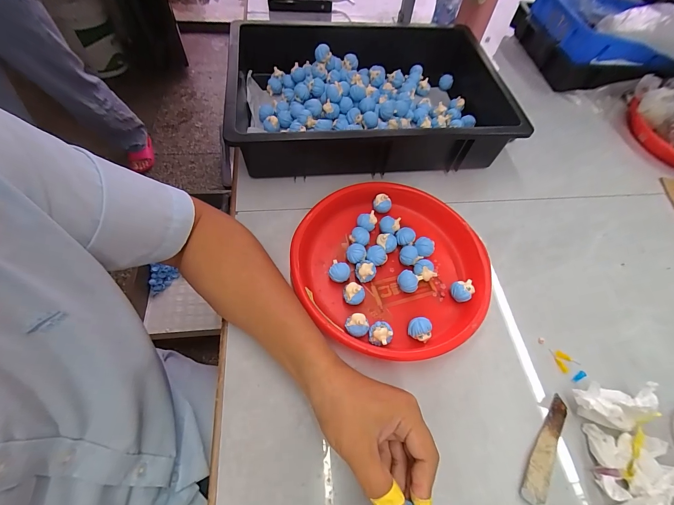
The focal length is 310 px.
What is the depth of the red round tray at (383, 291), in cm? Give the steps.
Edge pixels: (290, 271), (491, 271)
Actual size ≈ 27.2 cm
Size in the image = 491 - 290 = 201 px
Depth = focal length * actual size / size in the image = 310 * 27.2 / 201 = 42.0 cm
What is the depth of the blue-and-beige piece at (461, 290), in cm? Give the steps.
Edge pixels: (449, 290), (475, 290)
Actual size ≈ 3.4 cm
Size in the image = 475 - 449 = 26 px
Depth = focal length * actual size / size in the image = 310 * 3.4 / 26 = 40.5 cm
